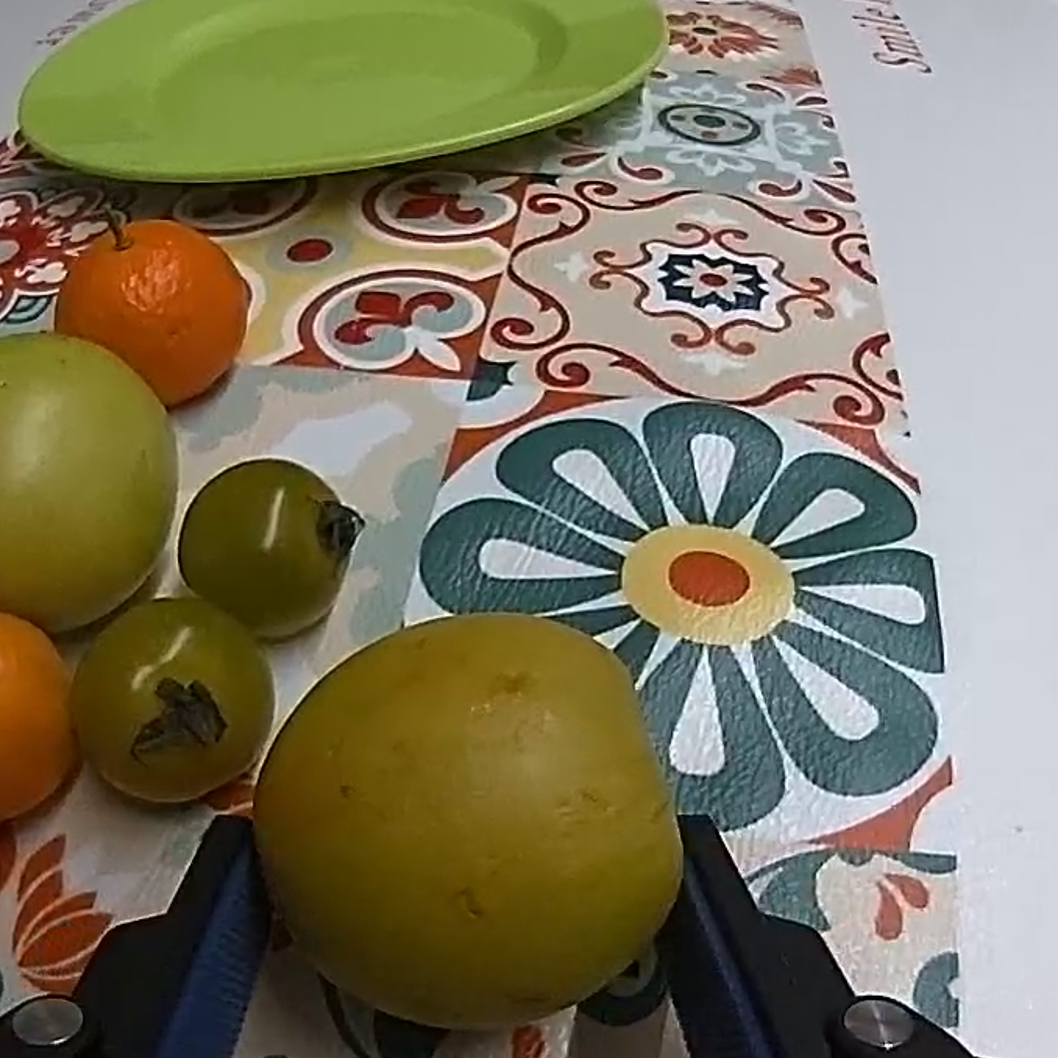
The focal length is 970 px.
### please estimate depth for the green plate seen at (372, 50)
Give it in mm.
305 millimetres.

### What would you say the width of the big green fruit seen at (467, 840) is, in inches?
I'd estimate 1.7 inches.

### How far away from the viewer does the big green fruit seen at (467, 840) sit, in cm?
9.1 centimetres or so.

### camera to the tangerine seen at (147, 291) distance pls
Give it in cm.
Roughly 17.4 centimetres.

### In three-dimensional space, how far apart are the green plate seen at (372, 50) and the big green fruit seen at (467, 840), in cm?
Approximately 30.4 centimetres.

